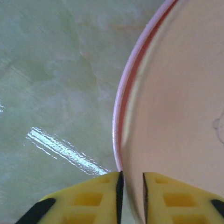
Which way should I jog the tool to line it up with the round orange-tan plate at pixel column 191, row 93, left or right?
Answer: right
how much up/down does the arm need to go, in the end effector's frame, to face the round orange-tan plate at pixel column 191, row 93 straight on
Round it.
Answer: 1 in up
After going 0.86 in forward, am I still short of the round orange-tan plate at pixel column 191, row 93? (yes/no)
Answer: yes
